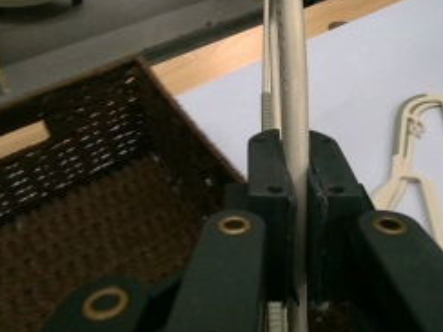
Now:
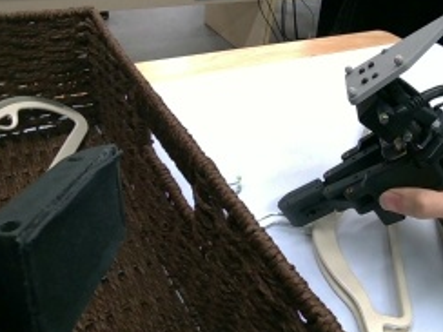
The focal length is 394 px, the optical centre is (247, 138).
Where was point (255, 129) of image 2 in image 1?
hidden
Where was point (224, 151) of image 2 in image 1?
hidden
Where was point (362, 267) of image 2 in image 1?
hidden
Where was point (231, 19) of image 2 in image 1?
out of view
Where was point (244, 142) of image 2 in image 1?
hidden
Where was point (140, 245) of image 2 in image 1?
hidden
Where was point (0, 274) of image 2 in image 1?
on the gripper
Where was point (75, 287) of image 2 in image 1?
on the gripper
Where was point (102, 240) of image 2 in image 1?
on the gripper
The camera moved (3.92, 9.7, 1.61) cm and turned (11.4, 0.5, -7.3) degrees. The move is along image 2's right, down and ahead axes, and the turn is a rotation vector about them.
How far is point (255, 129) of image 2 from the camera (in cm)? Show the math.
Match in image 1: hidden, so can't triangulate
Depth by eye ≈ 43.0 cm
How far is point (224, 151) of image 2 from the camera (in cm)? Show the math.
Match in image 1: hidden, so can't triangulate
Depth by eye ≈ 39.2 cm
